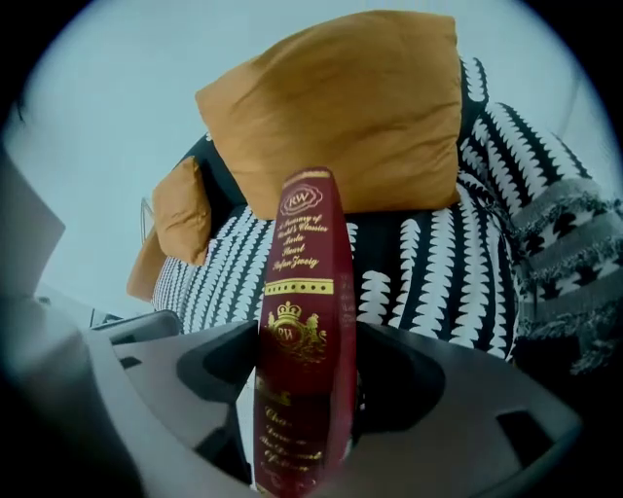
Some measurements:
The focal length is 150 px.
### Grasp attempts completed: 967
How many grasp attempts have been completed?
A total of 967 grasp attempts have been completed.

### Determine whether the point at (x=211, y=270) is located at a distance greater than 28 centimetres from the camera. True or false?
true

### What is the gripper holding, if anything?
The gripper is holding a dark red book with gold decoration on its spine.

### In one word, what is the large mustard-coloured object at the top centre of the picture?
Cushion

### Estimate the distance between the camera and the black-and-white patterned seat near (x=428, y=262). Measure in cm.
19.3 centimetres

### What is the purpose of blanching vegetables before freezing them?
Blanching slows the enzyme activity that would otherwise degrade the colour, flavour and texture of the vegetables.

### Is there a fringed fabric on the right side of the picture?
Yes, there is a fringed fabric on the right side of the picture.

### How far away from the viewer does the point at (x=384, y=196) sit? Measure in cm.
24.5 centimetres

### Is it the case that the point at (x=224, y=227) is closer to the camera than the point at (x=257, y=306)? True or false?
false

